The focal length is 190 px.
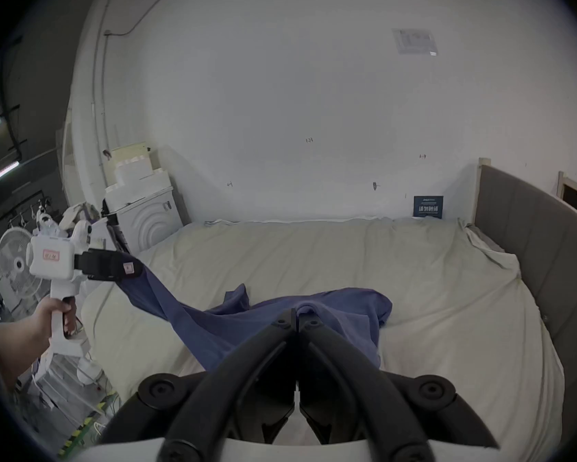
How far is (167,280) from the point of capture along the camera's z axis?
0.773 metres

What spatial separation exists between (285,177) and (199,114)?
0.847m

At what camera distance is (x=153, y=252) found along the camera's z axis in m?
1.072

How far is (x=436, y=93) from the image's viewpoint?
2.019ft

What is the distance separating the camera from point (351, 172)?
0.997 metres

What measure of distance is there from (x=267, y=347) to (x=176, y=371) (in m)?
0.530

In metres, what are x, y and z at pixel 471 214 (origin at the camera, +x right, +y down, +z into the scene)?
(1.046, -0.085, 0.782)

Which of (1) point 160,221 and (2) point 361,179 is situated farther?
(1) point 160,221

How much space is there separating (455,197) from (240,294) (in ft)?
3.806

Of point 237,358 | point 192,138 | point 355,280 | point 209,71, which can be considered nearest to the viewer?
point 237,358

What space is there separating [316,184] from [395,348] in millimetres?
941

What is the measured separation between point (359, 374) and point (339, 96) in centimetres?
111.1

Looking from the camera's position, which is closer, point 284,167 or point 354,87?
point 354,87

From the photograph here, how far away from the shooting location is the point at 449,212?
2.772 ft

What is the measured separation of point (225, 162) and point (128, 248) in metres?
0.986

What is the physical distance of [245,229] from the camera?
1170 mm

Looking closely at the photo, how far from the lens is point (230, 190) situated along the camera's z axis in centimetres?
137.7

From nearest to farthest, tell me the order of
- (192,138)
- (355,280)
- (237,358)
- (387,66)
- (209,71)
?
(237,358)
(355,280)
(387,66)
(209,71)
(192,138)

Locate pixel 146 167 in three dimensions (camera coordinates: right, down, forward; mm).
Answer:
(-1179, -510, 1282)

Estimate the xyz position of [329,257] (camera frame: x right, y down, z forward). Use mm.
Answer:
(158, 104, 746)

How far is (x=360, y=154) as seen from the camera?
3.067ft

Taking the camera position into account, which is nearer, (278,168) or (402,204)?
(402,204)

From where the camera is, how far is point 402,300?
18.24 inches
